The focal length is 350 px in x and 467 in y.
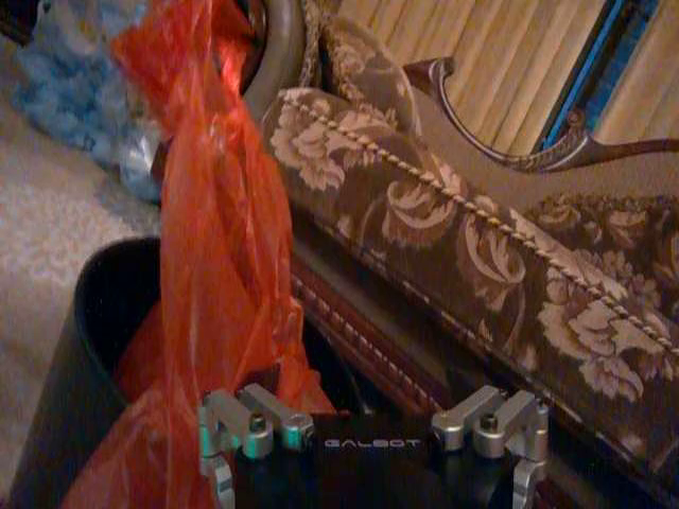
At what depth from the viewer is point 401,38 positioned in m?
2.191

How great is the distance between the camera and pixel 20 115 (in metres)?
0.988

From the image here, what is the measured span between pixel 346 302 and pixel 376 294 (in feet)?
0.242

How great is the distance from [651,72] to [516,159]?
1.008 m

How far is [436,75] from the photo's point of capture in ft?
5.312

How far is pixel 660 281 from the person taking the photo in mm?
1094

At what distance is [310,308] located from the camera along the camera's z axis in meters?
0.831

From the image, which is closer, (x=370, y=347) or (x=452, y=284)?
(x=452, y=284)

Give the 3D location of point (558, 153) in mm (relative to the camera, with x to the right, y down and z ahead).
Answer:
(952, -357, 1503)

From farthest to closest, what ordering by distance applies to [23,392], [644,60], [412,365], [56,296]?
[644,60] → [412,365] → [56,296] → [23,392]

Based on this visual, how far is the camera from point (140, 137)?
1.007 m

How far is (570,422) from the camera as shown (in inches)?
23.80

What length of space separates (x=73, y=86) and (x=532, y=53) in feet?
7.119

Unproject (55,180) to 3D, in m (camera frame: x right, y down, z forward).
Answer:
(-0.704, -0.148, 0.840)

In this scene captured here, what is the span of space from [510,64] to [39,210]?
86.97 inches

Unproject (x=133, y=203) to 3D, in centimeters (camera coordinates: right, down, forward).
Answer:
(-60.0, -12.5, 98.4)

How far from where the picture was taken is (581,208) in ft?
3.901

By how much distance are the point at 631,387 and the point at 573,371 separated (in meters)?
0.091

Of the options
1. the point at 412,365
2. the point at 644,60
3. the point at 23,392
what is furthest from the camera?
the point at 644,60

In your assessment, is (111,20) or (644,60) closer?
(111,20)

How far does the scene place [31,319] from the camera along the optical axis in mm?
515

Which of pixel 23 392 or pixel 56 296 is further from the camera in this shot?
pixel 56 296

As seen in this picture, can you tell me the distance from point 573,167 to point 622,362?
110.8 centimetres
